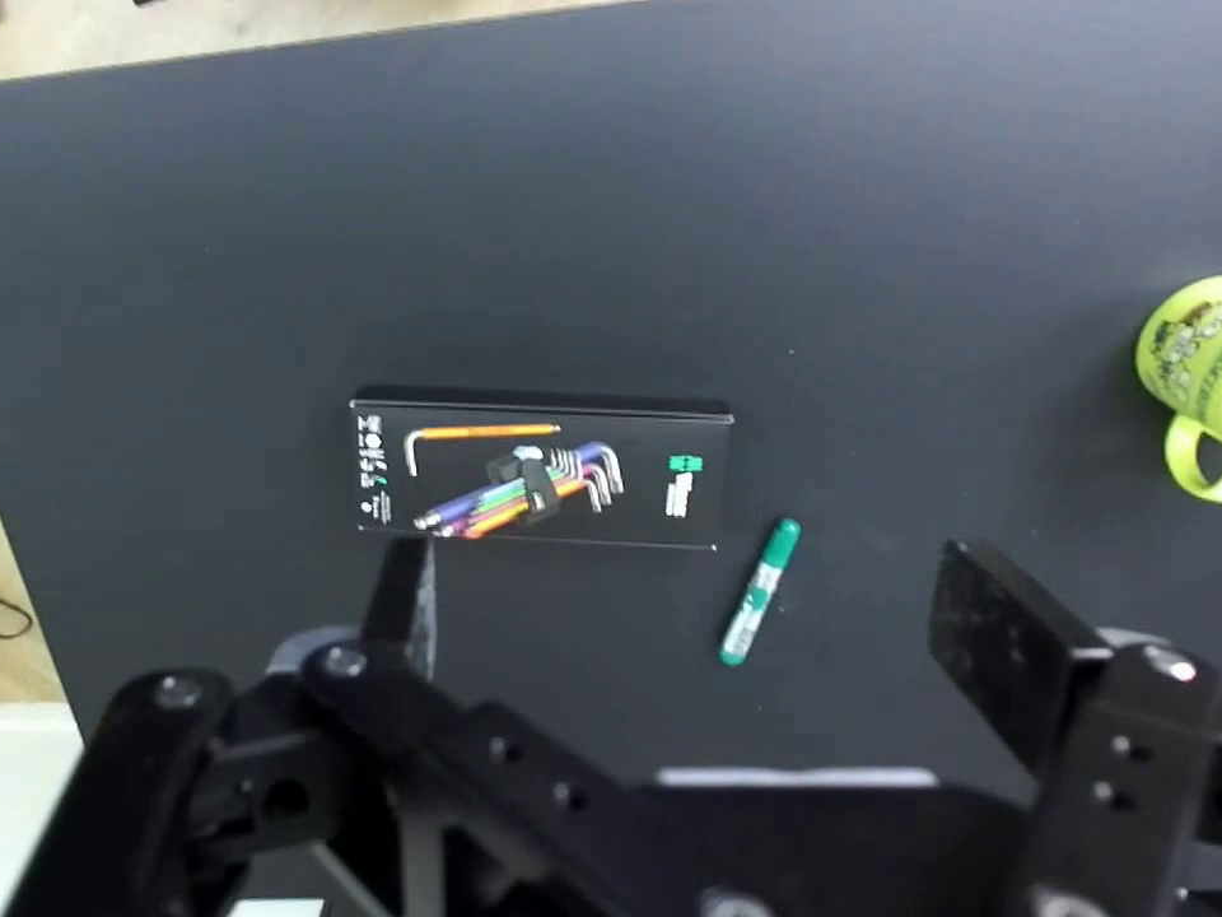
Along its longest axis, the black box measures 24cm.
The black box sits 61cm from the camera.
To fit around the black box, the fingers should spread 9cm.
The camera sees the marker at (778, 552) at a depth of 64cm.
